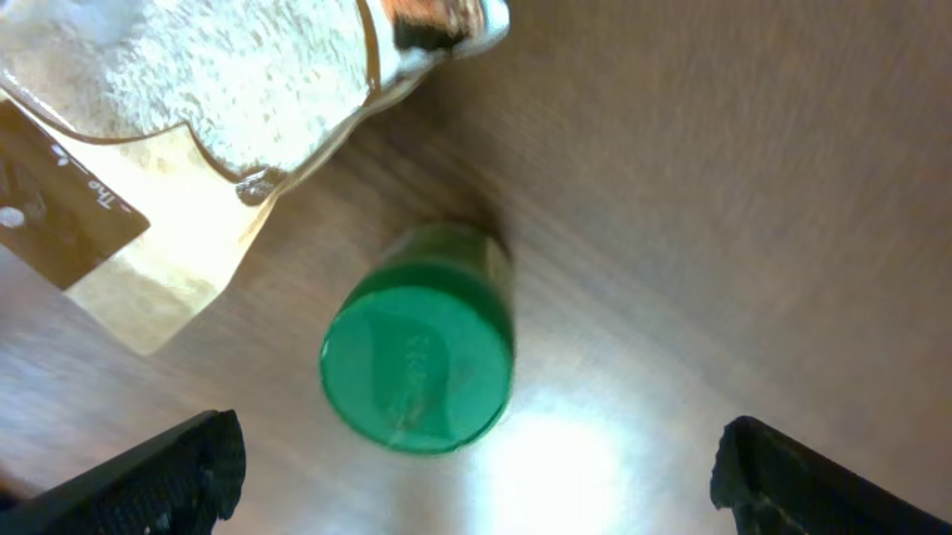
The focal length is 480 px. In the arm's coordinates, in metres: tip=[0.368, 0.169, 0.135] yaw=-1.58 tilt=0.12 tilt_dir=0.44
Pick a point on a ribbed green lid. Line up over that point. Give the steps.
Ribbed green lid: pixel (414, 354)
Going straight down, the gripper lands at: (482, 312)
Offset right in the image ≈ -0.022 m
Offset up in the image ≈ -0.014 m
Image right, in the arm's axes = (cos(yaw), sin(yaw)) = (cos(-1.58), sin(-1.58)) = (-0.009, -1.000)
Image up, in the arm's axes = (-sin(yaw), cos(yaw)) = (1.000, -0.009)
Move = offset right × image right + offset up × image up = -0.022 × (-0.009, -1.000) + (-0.014) × (1.000, -0.009) = (-0.014, 0.022) m
Target = tip + move = (0.368, 0.169) + (-0.014, 0.022) = (0.354, 0.191) m
Length of the move = √((-0.014)² + 0.022²) = 0.026 m
Lined up already (within 0.02 m)? 0.026 ≥ 0.02, so no
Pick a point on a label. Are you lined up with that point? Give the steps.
Label: pixel (70, 223)
Going straight down, the gripper lands at: (482, 312)
Offset right in the image ≈ -0.185 m
Offset up in the image ≈ 0.012 m
Image right, in the arm's axes = (cos(yaw), sin(yaw)) = (cos(-1.58), sin(-1.58)) = (-0.009, -1.000)
Image up, in the arm's axes = (-sin(yaw), cos(yaw)) = (1.000, -0.009)
Move = offset right × image right + offset up × image up = -0.185 × (-0.009, -1.000) + 0.012 × (1.000, -0.009) = (0.014, 0.185) m
Target = tip + move = (0.368, 0.169) + (0.014, 0.185) = (0.382, 0.354) m
Length of the move = √(0.014² + 0.185²) = 0.186 m
Lined up (within 0.02 m)? 0.186 ≥ 0.02, so no
